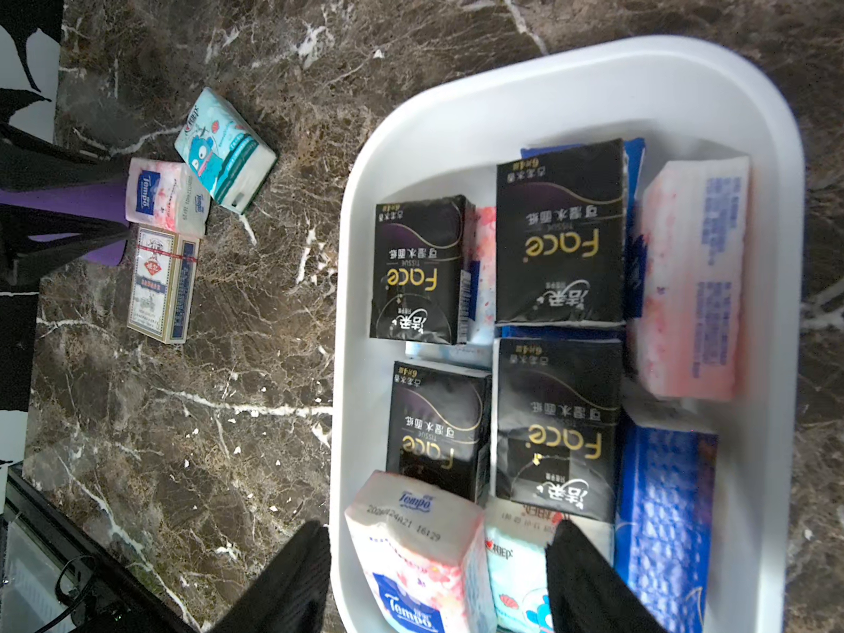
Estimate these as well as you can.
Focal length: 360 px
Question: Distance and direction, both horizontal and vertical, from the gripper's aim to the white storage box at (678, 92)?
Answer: right by 0.083m / up by 0.101m

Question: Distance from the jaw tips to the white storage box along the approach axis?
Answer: 0.082m

